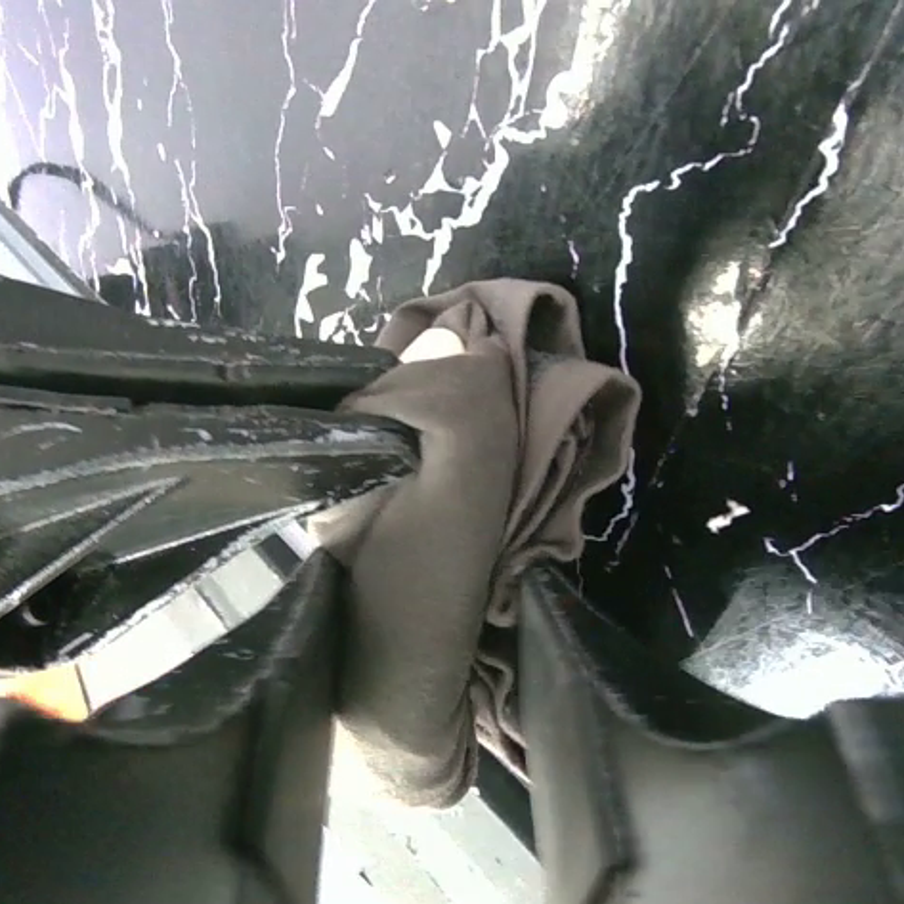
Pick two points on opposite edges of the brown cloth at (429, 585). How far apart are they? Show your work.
Real size ≈ 8.7 cm
Edge pixels: (365, 763), (540, 283)
Size in the image = √((540 − 365)² + (763 − 283)²) = 511 px
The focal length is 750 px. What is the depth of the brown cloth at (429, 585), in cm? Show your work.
Depth = focal length × real size ÷ size in the image = 750 × 8.7 ÷ 511 = 12.8 cm
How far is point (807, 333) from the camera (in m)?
0.106
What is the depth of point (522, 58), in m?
0.123
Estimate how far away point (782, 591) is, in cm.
12.4
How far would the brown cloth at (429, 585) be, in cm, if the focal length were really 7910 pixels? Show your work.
Depth = focal length × real size ÷ size in the image = 7910 × 8.7 ÷ 511 = 134.7 cm
